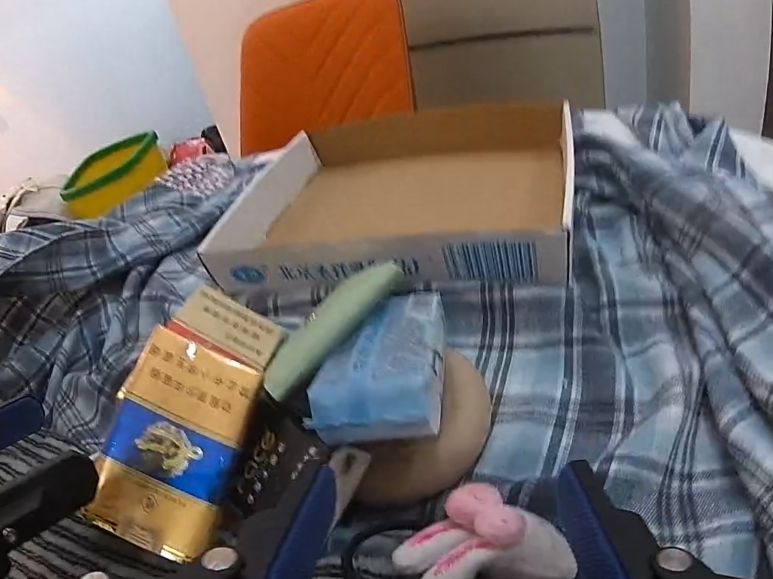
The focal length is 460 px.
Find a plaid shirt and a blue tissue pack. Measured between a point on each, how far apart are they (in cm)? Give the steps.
Plaid shirt: at (690, 362), depth ≈ 18.2 cm
Blue tissue pack: at (378, 389), depth ≈ 14.5 cm
Offset in the image plane ≈ 12.9 cm
Depth offset = 18.2 - 14.5 = 3.7 cm
Straight-line distance = sqrt(offset in the image plane^2 + depth offset^2) = sqrt(12.9^2 + 3.7^2) = 13.4 cm
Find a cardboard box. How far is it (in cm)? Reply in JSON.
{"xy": [453, 193], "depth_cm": 32.5}
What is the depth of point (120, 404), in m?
0.145
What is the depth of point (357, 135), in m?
0.377
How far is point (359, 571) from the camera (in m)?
0.127
